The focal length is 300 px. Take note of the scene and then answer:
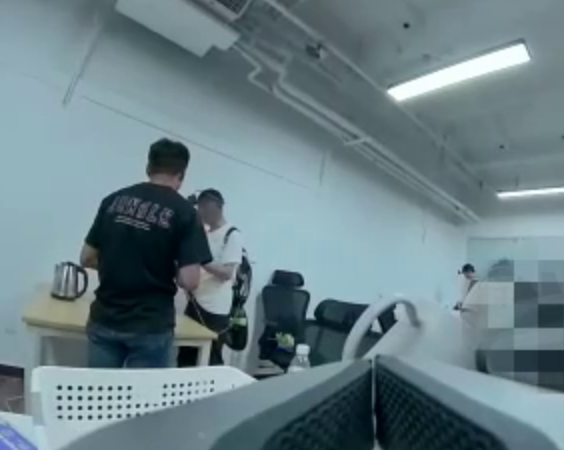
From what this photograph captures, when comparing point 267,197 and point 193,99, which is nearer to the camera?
point 193,99

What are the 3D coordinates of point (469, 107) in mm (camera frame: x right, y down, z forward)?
(2466, -1636, 3365)

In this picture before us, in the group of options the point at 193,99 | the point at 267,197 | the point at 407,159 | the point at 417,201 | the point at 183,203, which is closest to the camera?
the point at 183,203

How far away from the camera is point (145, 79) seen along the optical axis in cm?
253.7

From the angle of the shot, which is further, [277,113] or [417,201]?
[417,201]

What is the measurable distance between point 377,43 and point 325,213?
6.733 ft

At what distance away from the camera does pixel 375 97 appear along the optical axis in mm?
3493

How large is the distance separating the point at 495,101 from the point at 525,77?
58.8 centimetres

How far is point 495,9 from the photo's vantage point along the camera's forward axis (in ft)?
6.199

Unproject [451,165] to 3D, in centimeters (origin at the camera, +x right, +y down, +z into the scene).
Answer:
(292.5, -106.7, 464.7)

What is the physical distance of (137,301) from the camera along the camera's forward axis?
4.185 ft

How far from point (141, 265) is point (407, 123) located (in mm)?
3878

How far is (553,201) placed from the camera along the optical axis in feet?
13.328

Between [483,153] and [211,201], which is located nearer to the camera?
[211,201]

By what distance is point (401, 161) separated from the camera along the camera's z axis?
348.3cm

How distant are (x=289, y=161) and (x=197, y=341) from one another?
2.204m

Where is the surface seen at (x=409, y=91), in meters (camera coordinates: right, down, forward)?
(1.052, -1.179, 2.297)

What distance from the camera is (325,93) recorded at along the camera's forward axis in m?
3.203

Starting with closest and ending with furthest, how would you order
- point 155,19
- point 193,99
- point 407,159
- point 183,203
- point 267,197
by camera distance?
point 183,203 → point 155,19 → point 193,99 → point 267,197 → point 407,159

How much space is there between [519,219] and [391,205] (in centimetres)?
281.9

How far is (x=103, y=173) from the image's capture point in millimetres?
2398

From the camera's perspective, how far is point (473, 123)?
3657mm

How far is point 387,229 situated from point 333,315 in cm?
286.1
